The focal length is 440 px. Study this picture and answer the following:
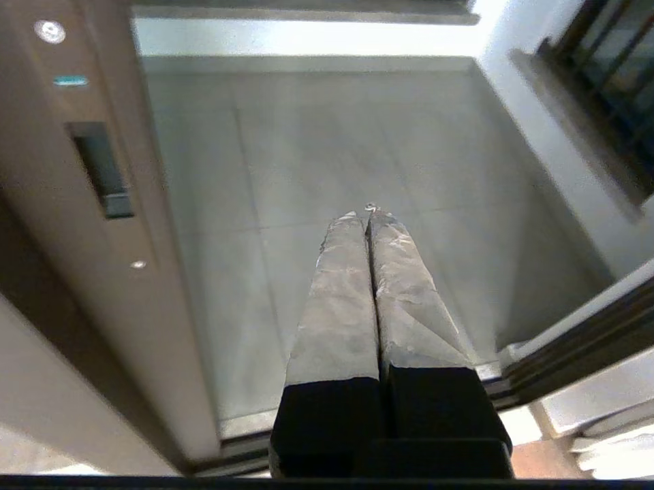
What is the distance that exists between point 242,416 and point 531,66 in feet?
6.156

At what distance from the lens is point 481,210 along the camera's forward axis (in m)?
1.823

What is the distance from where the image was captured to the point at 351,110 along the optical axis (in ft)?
6.646

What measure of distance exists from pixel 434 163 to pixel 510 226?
416 mm

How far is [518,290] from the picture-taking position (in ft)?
5.346

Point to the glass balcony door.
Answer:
(94,263)

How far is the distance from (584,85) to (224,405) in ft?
5.940

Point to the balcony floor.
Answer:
(310, 150)

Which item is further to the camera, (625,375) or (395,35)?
(395,35)

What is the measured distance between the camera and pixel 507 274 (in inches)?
65.44

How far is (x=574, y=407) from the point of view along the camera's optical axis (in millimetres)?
1186

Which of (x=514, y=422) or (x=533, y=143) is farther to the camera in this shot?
(x=533, y=143)

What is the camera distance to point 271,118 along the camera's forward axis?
1.906 m

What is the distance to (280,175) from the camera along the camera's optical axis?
1745mm

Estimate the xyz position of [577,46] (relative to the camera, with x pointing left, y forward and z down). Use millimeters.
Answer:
(-1018, 1791, -808)

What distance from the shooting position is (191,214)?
5.178ft

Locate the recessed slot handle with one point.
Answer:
(101, 169)

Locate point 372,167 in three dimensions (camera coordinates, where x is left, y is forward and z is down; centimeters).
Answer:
(-19.2, 185.5, -32.2)

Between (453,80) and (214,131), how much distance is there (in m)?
1.259
